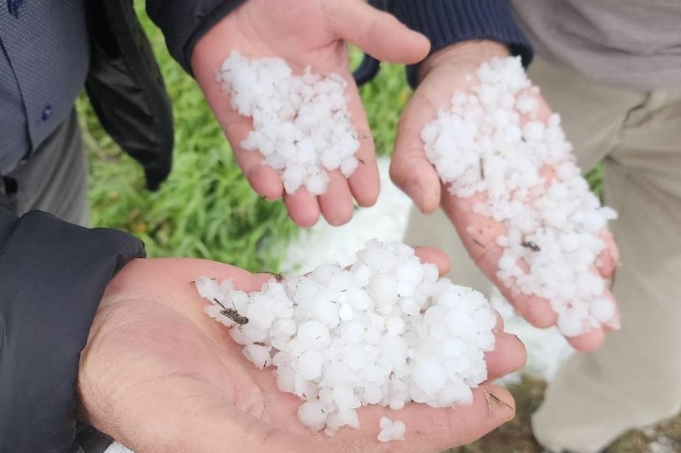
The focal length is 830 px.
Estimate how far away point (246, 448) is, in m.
0.270
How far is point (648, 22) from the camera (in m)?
0.418
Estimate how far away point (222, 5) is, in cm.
43.1
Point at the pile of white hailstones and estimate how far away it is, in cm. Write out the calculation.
Location: (363, 335)
Edge pixels: (206, 312), (493, 346)
Size in pixels = sqrt((493 - 206)**2 + (346 - 312)**2) = 289 px
True size ~ 12.5 cm
Distance from the camera = focal length * true size / size in pixels = 830 * 12.5 / 289 = 35.9 cm
